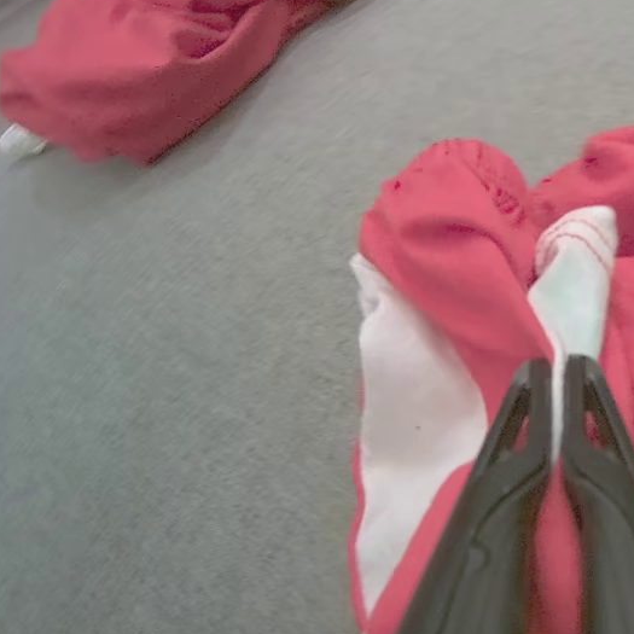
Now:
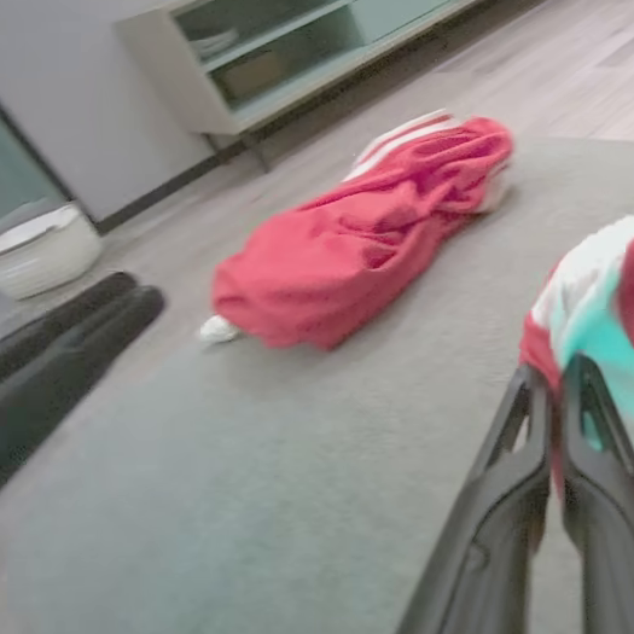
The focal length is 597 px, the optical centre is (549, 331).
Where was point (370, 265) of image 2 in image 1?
[186, 54]
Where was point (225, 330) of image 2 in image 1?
[28, 141]
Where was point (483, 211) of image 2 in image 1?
out of view
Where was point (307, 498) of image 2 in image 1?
[120, 334]
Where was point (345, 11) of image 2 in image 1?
out of view
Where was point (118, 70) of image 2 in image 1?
out of view
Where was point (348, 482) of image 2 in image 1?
[166, 316]
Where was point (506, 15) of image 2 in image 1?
out of view
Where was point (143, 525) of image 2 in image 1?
out of view
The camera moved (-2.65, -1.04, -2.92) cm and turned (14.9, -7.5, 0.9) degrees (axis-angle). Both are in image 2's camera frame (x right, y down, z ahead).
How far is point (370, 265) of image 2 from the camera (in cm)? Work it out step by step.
Same point in image 1: (186, 54)
Lens distortion: too large to triangulate
Depth ≈ 34.7 cm
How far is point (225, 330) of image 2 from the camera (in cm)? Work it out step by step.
Same point in image 1: (28, 141)
Lens distortion: too large to triangulate
Depth ≈ 40.5 cm
